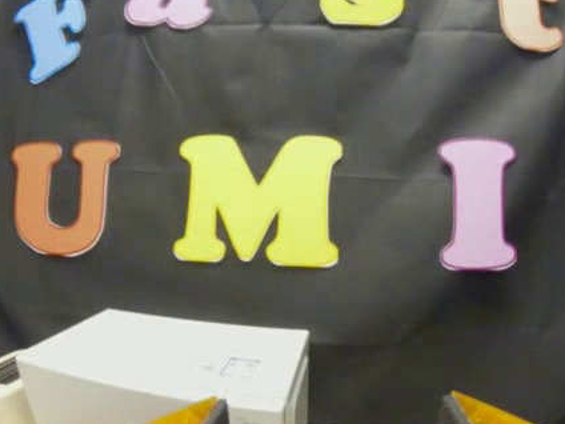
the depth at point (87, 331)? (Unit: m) 0.692
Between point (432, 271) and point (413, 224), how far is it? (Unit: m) 0.120
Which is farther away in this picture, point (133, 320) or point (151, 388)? point (133, 320)
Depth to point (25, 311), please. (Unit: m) 0.957
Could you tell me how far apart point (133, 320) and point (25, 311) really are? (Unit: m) 0.427
